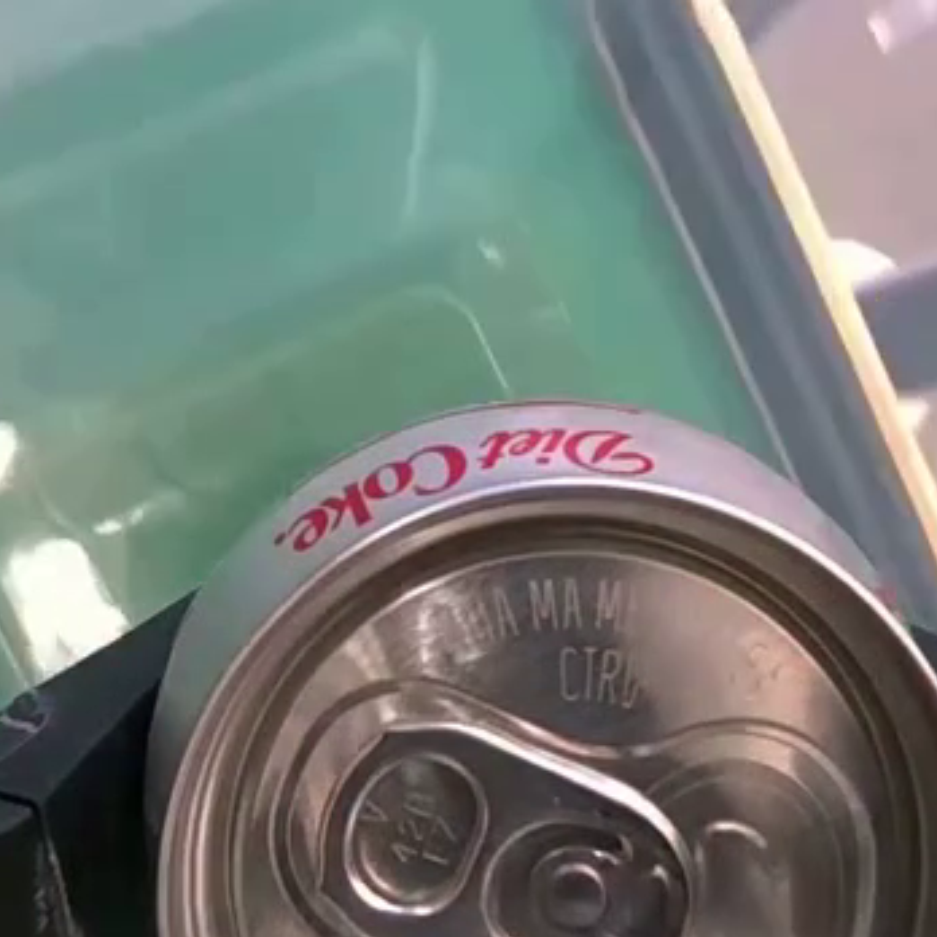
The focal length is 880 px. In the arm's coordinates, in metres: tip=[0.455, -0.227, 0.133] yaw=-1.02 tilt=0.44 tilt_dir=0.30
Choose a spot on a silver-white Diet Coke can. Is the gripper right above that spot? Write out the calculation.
Silver-white Diet Coke can: pixel (566, 755)
Going straight down, the gripper lands at: (526, 632)
Gap right in the picture ≈ -0.007 m (as if seen from straight overhead; perspective puts the point's pixel right of the landing spot)
Gap up in the picture ≈ -0.003 m
Picture right, in the arm's axes = (cos(yaw), sin(yaw)) = (cos(-1.02), sin(-1.02)) = (0.523, -0.852)
Picture up, in the arm's axes = (-sin(yaw), cos(yaw)) = (0.852, 0.523)
Move = gap right * picture right + gap up * picture up = -0.007 * (0.523, -0.852) + (-0.003) * (0.852, 0.523) = (-0.006, 0.004) m
Target = tip + move = (0.455, -0.227) + (-0.006, 0.004) = (0.449, -0.223) m
Length of the move = sqrt((-0.006)^2 + 0.004^2) = 0.007 m
Lined up (within 0.02 m)? 0.007 < 0.02, so yes
